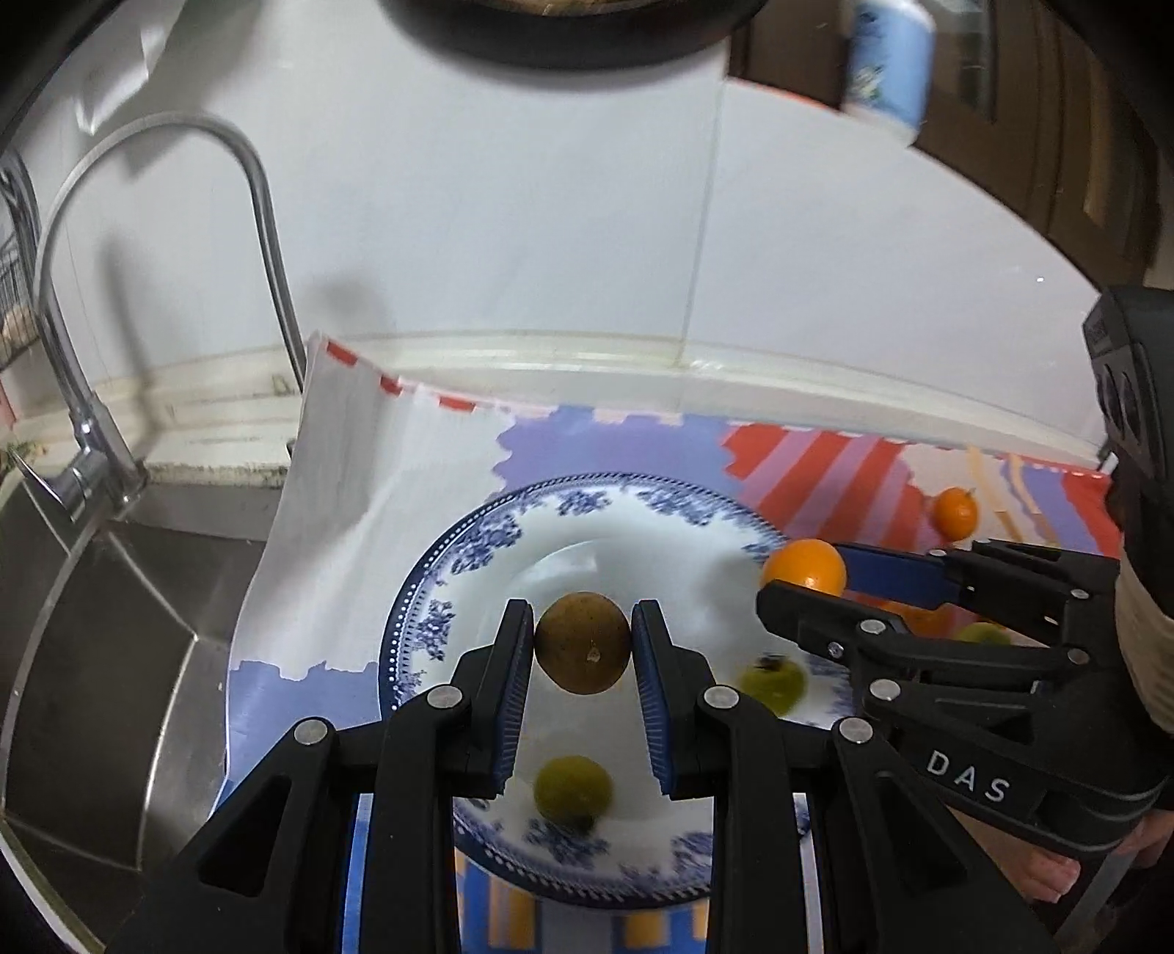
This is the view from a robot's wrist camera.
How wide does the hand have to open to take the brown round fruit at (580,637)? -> 1.1 in.
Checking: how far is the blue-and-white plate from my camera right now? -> 9.4 in.
